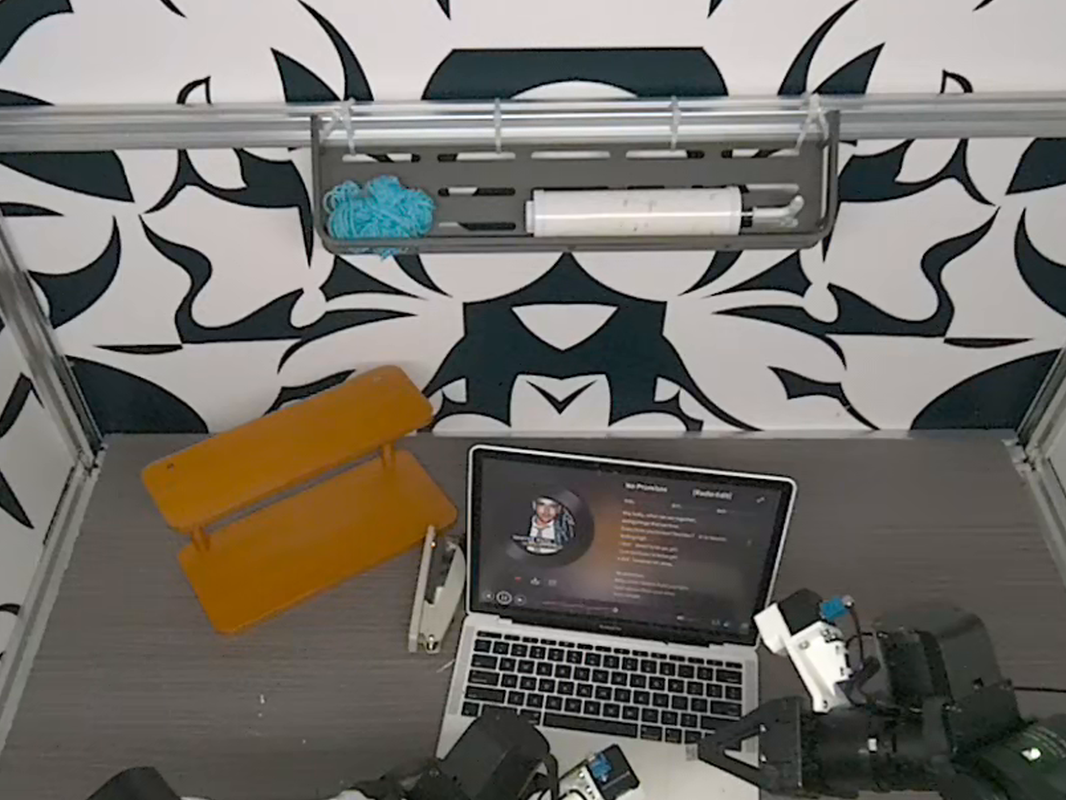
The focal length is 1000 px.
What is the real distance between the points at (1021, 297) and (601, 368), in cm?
47.1
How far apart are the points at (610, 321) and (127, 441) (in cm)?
60.2
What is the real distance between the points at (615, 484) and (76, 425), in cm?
68.4
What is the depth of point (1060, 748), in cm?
57.0
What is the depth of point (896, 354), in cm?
117.4
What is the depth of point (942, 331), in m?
1.15
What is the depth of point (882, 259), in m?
1.08
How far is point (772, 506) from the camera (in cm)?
92.7
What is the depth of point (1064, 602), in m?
1.08
